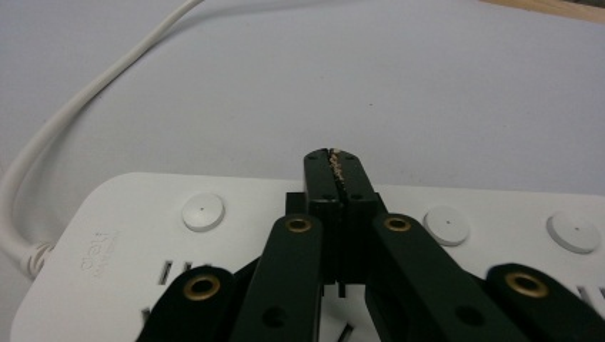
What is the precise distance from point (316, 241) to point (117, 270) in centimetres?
6.9

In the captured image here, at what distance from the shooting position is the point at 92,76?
217 millimetres

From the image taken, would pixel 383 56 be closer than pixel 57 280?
No

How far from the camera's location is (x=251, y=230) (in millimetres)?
105

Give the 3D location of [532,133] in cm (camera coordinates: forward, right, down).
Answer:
(17.8, 13.3, -2.2)

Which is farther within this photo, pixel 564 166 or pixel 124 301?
pixel 564 166

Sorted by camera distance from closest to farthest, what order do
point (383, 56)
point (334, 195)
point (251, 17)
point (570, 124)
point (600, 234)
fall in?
point (334, 195), point (600, 234), point (570, 124), point (383, 56), point (251, 17)

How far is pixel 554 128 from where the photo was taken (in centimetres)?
18.0

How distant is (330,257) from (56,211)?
5.47 inches

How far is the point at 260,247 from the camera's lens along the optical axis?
0.330ft

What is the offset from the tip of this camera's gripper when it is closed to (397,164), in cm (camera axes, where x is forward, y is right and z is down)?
(5.0, 4.1, -1.0)

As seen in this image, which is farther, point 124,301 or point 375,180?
point 375,180

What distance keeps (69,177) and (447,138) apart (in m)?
0.203

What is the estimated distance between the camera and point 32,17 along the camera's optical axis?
0.909 ft

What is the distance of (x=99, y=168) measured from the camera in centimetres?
16.1

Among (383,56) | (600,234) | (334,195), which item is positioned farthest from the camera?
(383,56)

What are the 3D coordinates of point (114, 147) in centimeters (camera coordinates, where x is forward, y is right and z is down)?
(17.1, -10.4, -1.3)

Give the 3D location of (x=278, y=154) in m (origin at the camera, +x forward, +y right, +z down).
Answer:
(0.167, -0.012, -0.009)

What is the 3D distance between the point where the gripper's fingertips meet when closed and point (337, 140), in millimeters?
67

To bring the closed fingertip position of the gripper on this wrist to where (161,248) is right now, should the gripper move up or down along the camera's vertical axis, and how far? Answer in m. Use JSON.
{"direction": "down", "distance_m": 0.019}

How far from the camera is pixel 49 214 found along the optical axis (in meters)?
0.143

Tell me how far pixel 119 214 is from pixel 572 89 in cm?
27.3

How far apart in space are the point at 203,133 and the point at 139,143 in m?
0.035

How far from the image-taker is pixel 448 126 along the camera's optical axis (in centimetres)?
18.2

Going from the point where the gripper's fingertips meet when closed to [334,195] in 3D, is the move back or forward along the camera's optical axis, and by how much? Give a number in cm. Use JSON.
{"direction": "back", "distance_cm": 3.2}

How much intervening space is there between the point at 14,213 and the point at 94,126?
0.061 meters

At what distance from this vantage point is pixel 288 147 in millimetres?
171
